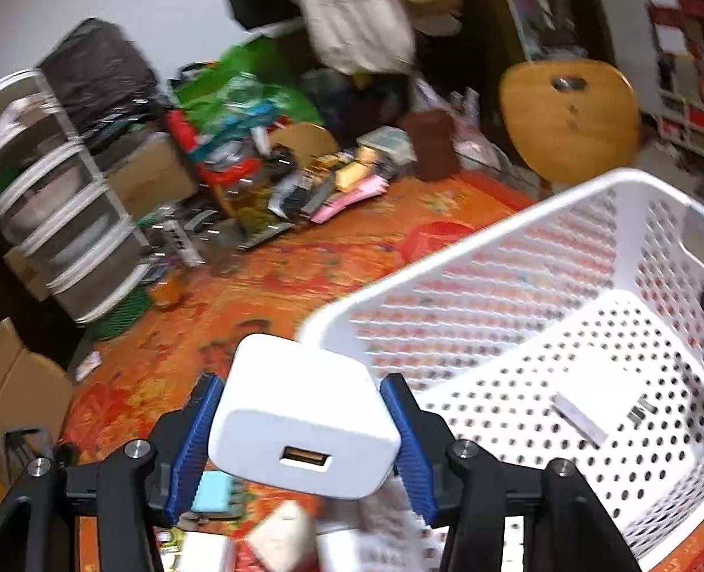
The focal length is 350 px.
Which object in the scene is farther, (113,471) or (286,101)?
(286,101)

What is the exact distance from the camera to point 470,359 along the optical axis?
0.916ft

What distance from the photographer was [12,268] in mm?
790

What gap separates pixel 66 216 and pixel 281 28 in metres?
1.072

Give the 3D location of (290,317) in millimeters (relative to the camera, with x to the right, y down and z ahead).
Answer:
(-80, 42, 455)

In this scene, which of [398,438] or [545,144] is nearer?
[398,438]

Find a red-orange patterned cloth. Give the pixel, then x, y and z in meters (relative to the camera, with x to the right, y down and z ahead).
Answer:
(312, 272), at (-0.059, -0.020, 0.518)

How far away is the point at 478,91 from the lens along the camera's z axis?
90.4cm

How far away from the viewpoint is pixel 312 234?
61.1 centimetres

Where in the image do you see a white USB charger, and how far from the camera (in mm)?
(306, 421), 80 mm

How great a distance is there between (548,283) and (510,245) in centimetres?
6.1

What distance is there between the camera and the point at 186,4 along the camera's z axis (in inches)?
37.31

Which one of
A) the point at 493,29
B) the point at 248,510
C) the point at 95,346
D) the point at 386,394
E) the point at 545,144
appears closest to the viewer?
the point at 386,394

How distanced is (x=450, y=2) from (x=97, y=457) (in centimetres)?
121.1

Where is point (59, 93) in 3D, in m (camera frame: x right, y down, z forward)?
(-0.875, -0.615, 0.675)

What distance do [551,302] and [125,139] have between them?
3.548 feet

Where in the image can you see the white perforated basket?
[483,284]

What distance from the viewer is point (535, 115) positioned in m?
0.801

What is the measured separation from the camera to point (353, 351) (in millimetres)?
241

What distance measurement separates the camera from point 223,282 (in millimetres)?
599
